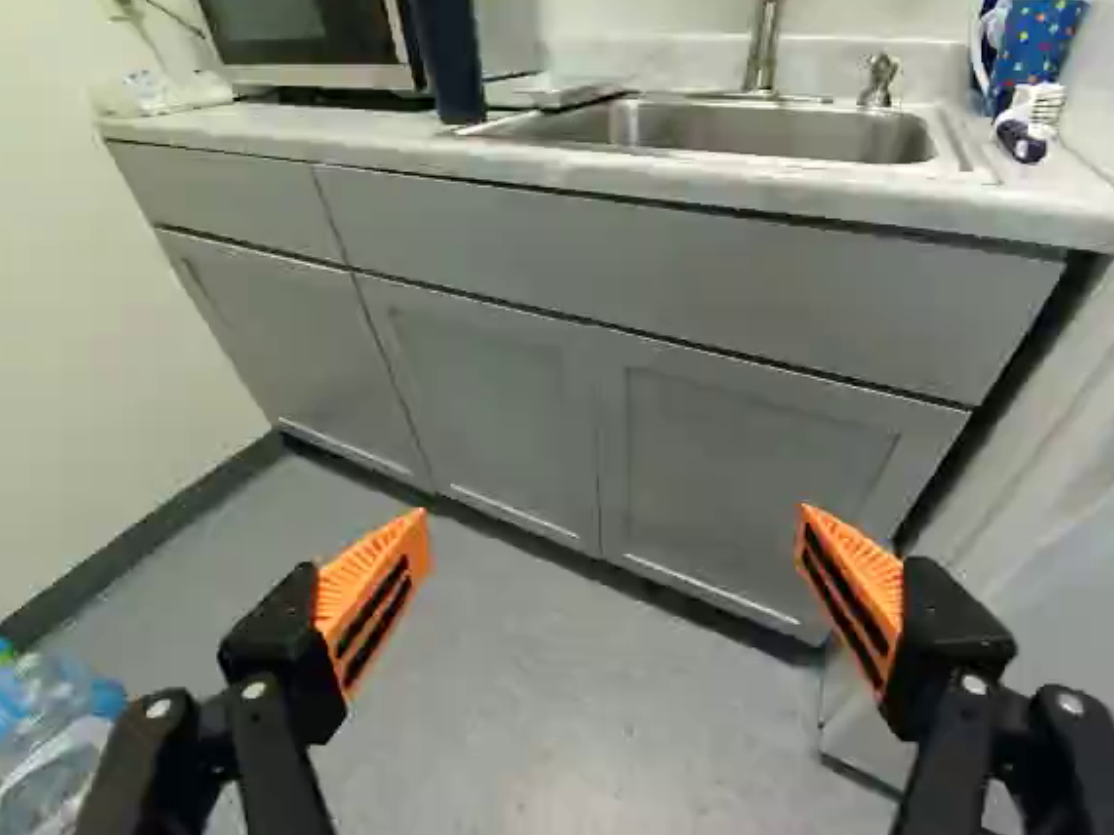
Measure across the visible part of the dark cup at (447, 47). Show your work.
Actual span ≈ 7.3 cm
Opposite edges: (420, 52), (476, 43)
Span in pixels = √((476 − 420)² + (52 − 43)²) = 57 px
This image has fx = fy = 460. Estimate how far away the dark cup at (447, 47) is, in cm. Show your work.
Depth = focal length × actual span ÷ span in pixels = 460 × 7.3 ÷ 57 = 58.9 cm
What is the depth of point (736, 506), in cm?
63.1
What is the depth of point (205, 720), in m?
0.100
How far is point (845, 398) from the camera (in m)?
0.485
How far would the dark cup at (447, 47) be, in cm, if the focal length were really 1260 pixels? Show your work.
Depth = focal length × actual span ÷ span in pixels = 1260 × 7.3 ÷ 57 = 161.4 cm
